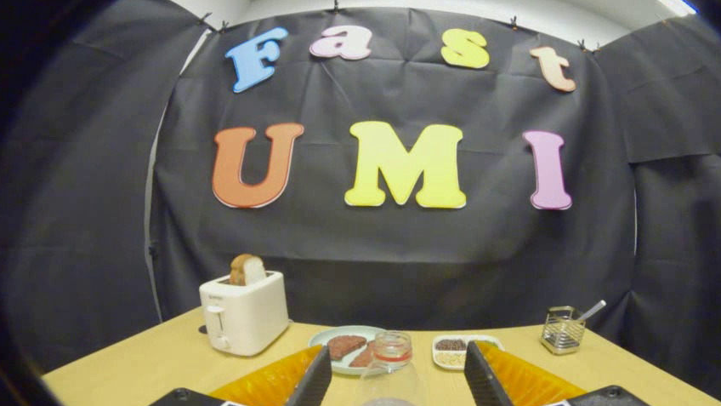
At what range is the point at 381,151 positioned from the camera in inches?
31.06

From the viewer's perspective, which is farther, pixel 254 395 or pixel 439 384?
pixel 439 384

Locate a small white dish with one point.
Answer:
(465,349)

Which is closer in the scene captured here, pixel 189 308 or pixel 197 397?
pixel 197 397

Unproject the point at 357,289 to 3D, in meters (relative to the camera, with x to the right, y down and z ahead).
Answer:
(-0.012, 0.263, 0.709)

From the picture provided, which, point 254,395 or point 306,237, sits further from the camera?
point 306,237

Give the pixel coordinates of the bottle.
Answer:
[390,405]

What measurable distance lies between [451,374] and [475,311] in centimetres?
34.6

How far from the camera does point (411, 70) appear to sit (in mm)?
838

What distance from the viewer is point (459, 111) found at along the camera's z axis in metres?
0.801

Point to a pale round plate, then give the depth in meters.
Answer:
(332,333), 0.565 meters

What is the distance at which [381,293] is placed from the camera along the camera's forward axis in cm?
70.3

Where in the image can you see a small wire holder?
(563, 330)

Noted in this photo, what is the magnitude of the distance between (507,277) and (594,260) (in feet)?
1.163

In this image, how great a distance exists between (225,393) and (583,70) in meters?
1.452

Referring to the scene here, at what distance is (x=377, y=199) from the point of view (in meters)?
0.757

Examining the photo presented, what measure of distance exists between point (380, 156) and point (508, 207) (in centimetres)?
40.2

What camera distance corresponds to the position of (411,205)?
29.38 inches

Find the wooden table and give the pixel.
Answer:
(142, 366)

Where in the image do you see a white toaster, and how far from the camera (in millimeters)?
[245,312], 449 millimeters

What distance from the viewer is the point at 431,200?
0.744m

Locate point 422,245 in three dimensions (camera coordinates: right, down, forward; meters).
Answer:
(0.163, 0.128, 0.719)

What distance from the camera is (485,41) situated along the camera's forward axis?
33.22 inches
